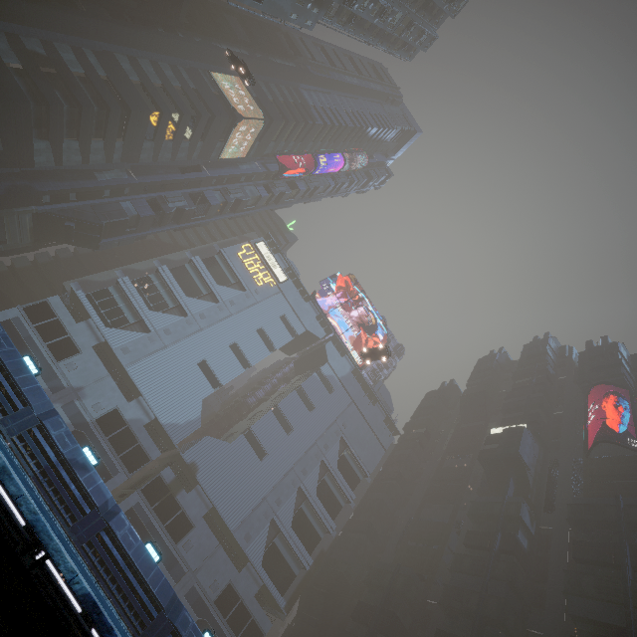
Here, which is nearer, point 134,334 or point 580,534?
point 580,534

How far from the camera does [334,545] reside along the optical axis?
53.3 m

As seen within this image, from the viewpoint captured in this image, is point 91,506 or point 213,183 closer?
point 91,506

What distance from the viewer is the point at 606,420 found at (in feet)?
159

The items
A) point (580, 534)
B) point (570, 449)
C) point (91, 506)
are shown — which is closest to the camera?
point (91, 506)

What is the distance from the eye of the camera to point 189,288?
5212 cm

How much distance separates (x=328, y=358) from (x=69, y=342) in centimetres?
4099

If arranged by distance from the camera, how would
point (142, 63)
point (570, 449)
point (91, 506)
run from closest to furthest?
1. point (91, 506)
2. point (142, 63)
3. point (570, 449)

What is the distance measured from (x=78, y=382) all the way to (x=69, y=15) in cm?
4026

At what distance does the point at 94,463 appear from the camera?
17.5 metres

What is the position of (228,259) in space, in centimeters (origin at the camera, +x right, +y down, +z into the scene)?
(-1648, -1084, 5828)

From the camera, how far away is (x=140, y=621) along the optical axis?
15203 mm

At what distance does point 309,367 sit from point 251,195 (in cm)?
3646

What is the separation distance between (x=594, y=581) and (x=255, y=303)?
5377 cm

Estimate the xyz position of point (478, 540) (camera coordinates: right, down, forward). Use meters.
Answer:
(19.78, 27.54, 39.44)

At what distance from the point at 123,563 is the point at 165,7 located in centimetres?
5913

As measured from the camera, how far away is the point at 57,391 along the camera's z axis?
36594 millimetres

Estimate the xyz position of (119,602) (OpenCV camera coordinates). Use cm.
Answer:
(-962, 1377, 1543)

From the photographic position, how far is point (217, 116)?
46.0 m

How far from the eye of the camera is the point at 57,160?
123 ft

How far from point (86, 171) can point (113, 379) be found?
2712 cm

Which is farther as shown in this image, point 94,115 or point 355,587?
point 355,587

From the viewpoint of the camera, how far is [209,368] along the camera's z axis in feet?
159
